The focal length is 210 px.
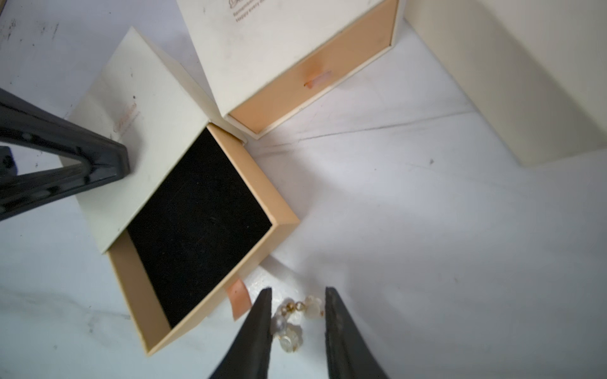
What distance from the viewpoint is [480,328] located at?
3.59 inches

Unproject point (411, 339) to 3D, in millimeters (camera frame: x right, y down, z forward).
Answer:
(53, 68, 98)

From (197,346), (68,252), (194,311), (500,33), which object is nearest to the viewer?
(500,33)

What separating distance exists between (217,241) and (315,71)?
0.310ft

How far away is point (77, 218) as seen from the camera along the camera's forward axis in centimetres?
17.8

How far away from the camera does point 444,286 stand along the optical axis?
9.7 cm

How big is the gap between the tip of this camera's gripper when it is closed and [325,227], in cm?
3.8

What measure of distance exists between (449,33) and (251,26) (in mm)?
90

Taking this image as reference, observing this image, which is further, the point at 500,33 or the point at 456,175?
the point at 456,175

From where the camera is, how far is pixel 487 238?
0.09 meters

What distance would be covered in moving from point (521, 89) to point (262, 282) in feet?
0.46

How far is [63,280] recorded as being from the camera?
0.17m

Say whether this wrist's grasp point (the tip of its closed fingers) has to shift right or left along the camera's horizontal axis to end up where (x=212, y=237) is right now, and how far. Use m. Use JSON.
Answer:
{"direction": "left", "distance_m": 0.045}

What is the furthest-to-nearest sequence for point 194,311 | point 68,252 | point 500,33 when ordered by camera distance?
point 68,252, point 194,311, point 500,33

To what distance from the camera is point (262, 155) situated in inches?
5.23

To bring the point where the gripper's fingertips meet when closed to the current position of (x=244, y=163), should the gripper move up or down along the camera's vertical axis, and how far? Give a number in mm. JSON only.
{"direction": "up", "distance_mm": 60}

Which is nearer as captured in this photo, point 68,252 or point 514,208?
point 514,208

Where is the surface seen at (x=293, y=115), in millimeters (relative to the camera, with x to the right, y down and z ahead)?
(-2, -38, 129)

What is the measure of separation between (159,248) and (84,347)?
119 mm

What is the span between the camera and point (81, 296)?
6.54 inches

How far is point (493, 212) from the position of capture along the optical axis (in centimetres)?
9.5

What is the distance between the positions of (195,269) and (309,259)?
0.06 m

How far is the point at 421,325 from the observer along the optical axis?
97 millimetres

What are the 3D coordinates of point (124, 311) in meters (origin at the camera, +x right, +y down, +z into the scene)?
(-0.123, 0.086, 0.151)

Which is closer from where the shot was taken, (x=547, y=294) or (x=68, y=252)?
(x=547, y=294)

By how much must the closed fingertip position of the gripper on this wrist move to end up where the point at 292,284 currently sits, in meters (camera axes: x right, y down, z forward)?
(-0.003, 0.002, 0.022)

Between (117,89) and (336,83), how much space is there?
0.13 meters
